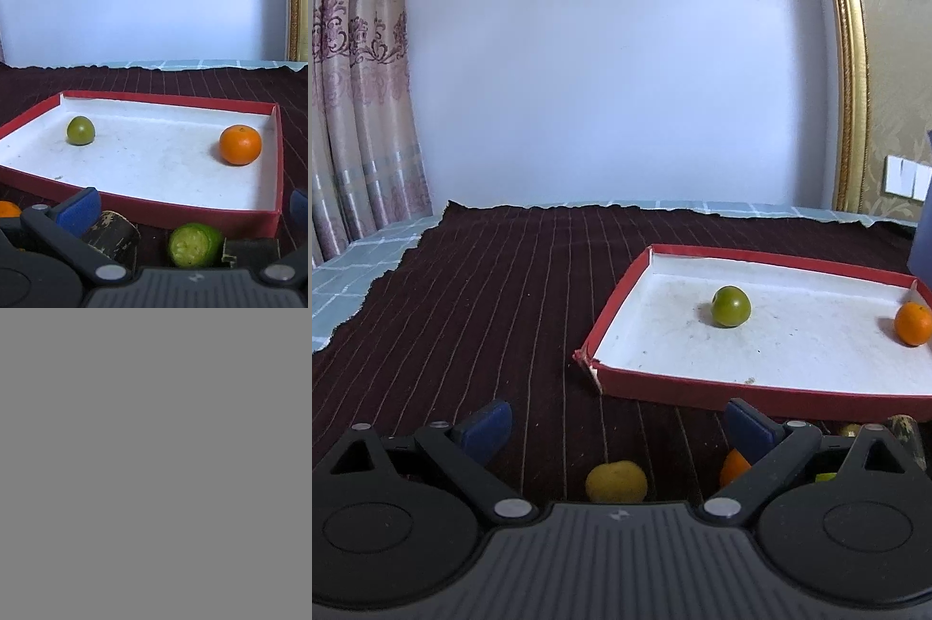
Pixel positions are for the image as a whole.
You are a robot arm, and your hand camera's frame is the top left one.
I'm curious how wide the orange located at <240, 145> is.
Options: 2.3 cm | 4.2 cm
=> 4.2 cm
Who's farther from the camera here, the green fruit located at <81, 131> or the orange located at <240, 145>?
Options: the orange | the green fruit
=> the green fruit
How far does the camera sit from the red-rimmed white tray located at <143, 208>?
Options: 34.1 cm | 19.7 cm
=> 19.7 cm
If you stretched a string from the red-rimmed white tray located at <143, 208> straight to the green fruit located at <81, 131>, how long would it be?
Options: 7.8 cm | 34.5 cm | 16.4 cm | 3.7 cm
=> 16.4 cm
